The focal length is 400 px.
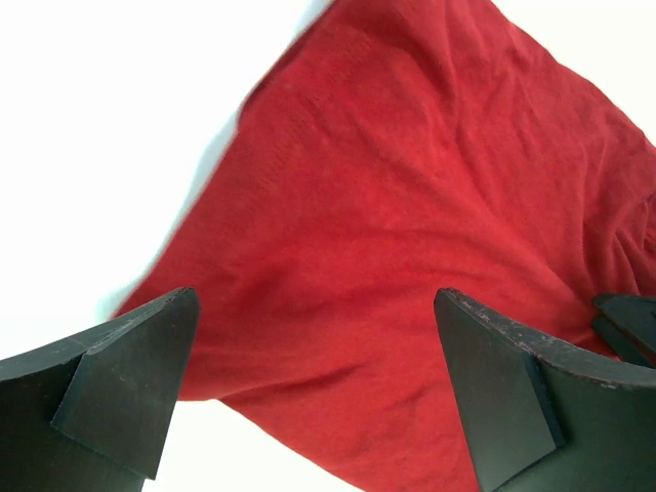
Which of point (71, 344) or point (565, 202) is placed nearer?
point (71, 344)

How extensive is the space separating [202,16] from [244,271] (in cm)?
11.6

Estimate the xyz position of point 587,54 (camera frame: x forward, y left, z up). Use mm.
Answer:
(285, -185, 142)

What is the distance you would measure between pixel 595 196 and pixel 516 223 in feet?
0.27

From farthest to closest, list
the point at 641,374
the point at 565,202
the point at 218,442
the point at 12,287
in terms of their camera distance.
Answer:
the point at 565,202 → the point at 218,442 → the point at 12,287 → the point at 641,374

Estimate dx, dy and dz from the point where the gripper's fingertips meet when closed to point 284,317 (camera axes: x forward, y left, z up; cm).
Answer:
(5.1, 1.7, -1.6)

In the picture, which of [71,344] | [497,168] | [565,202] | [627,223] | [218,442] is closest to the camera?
[71,344]

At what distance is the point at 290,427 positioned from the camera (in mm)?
213

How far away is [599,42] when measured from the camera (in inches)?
11.37

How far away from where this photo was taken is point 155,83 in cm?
17.3

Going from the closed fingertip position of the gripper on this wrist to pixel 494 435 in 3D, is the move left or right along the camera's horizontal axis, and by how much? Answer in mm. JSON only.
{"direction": "right", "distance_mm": 47}

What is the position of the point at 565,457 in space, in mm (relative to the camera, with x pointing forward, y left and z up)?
(70, -41, -36)

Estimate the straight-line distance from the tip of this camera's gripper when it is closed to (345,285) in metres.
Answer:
0.07

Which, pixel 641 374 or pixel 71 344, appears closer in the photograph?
pixel 641 374

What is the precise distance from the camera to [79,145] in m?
0.16

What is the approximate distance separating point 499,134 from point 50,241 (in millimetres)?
242

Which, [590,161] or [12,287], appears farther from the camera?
[590,161]

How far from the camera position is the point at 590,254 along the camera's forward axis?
29.3 cm

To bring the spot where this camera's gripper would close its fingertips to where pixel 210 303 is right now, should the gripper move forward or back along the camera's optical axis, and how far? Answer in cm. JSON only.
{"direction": "forward", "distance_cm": 4.0}

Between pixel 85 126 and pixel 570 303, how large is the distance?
1.038 feet

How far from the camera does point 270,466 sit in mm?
216

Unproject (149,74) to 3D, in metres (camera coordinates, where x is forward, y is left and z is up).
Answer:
(0.172, 0.079, 0.077)

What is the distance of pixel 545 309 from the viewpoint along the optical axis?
282 mm

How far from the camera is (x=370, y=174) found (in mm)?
207

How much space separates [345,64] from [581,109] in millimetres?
179

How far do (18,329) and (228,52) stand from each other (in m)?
0.15

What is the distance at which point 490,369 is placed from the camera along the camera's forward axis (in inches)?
3.99
